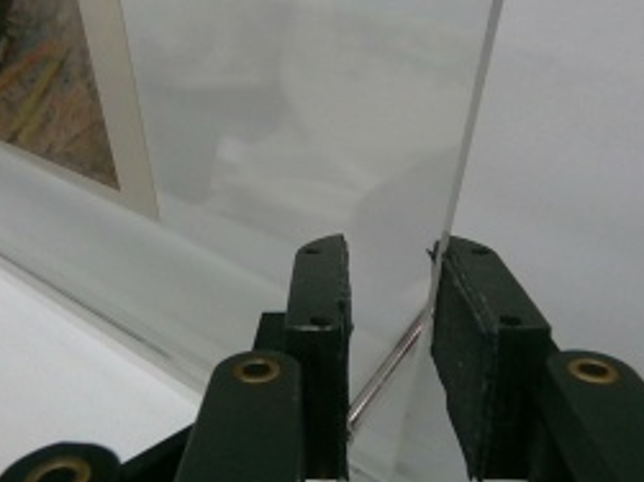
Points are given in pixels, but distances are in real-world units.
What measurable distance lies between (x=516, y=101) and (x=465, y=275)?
0.163 metres

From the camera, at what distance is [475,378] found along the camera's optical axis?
0.080m

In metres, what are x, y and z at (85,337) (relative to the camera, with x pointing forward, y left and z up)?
(0.193, 0.080, -0.033)

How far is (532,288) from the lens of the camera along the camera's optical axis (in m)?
0.177

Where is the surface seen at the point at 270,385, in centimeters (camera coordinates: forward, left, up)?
(6.8, 0.6, -1.8)

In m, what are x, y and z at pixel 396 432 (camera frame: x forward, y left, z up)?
(0.158, -0.021, -0.055)

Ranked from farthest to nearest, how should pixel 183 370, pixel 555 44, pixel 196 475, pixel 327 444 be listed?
pixel 555 44
pixel 183 370
pixel 327 444
pixel 196 475

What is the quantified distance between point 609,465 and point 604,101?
8.04 inches

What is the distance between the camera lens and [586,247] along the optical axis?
183 mm

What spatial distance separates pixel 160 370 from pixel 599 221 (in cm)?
15.5

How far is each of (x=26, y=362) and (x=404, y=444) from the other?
128 mm

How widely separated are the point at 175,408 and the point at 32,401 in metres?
0.049

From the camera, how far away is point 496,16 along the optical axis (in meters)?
0.248

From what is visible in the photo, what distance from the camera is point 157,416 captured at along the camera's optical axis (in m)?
0.171

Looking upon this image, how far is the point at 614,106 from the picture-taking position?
21.9 centimetres

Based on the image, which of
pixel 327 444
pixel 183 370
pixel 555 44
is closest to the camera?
pixel 327 444

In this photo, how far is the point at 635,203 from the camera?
190mm

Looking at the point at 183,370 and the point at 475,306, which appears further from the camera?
the point at 183,370

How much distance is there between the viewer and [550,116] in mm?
221

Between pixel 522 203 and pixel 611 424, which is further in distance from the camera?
pixel 522 203

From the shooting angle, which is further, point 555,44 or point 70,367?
point 555,44

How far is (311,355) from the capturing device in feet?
0.252
